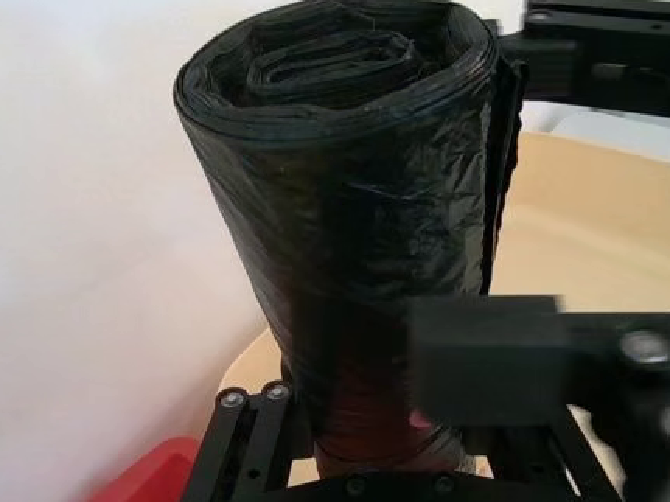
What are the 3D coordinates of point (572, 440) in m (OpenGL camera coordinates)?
(0.051, -0.040, -0.126)

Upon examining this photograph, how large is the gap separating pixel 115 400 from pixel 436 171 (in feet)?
0.853

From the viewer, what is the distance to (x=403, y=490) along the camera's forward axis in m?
0.102

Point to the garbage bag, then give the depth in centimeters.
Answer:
[352, 218], 8.4 centimeters

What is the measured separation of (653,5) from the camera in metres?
0.110

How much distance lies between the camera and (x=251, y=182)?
83 millimetres

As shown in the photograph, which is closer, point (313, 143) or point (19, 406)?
point (313, 143)

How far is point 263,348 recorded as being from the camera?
1.177ft

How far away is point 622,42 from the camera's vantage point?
106 mm

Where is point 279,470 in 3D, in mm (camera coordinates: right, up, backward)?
(-11, -45, -124)

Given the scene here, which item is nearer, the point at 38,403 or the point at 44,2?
the point at 44,2

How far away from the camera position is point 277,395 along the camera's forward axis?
0.142m

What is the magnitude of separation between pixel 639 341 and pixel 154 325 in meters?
0.268

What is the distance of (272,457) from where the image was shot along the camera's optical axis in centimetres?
12.5

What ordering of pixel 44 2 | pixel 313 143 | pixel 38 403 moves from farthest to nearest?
pixel 38 403 → pixel 44 2 → pixel 313 143

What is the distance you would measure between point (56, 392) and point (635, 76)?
255mm

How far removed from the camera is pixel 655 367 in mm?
72

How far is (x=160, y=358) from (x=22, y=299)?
0.088 metres
